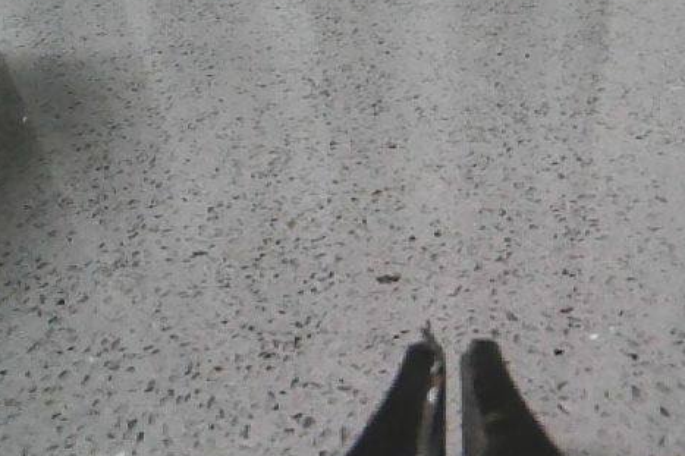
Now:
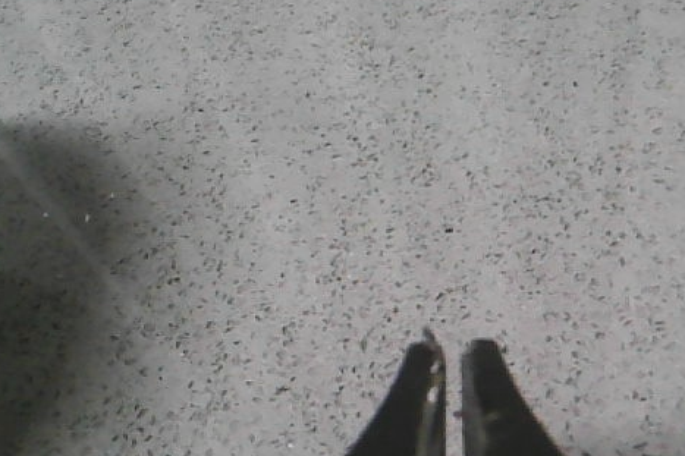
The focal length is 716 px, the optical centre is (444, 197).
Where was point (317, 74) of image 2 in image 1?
[280, 35]
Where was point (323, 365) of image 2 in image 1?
[247, 240]
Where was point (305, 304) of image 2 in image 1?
[237, 194]
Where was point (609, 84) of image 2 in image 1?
[559, 57]
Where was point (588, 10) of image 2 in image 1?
[544, 9]
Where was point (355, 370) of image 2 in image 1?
[280, 245]
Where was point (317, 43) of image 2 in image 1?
[284, 14]
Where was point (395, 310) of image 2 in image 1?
[329, 202]
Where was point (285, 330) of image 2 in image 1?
[212, 212]
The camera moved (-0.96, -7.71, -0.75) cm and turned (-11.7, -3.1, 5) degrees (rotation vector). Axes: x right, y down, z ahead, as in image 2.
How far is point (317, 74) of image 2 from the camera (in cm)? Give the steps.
Same point in image 1: (280, 35)
Lens distortion: small
Without the rotation = (280, 35) rotated by (11.7, 3.1, -5) degrees = (290, -111)
Parallax in y = -111 − 74 = -185 px
Pixels from centre = -111 − 197 = -308 px
Depth = (focal length × move down − pixels from centre × move ahead) ÷ parallax = (716 × (-7.71) − (-308) × (-0.75)) ÷ (-185) = (-5520.36 − 231) ÷ (-185) = -5751.36 ÷ (-185) = 31.1 cm
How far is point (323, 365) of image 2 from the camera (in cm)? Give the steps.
Same point in image 1: (247, 240)
Lens distortion: small
Without the rotation = (247, 240) rotated by (11.7, 3.1, -5) degrees = (285, 109)
Parallax in y = 109 − 365 = -256 px
Pixels from centre = 109 − 197 = -88 px
Depth = (focal length × move down − pixels from centre × move ahead) ÷ parallax = (716 × (-7.71) − (-88) × (-0.75)) ÷ (-256) = (-5520.36 − 66) ÷ (-256) = -5586.36 ÷ (-256) = 21.8 cm
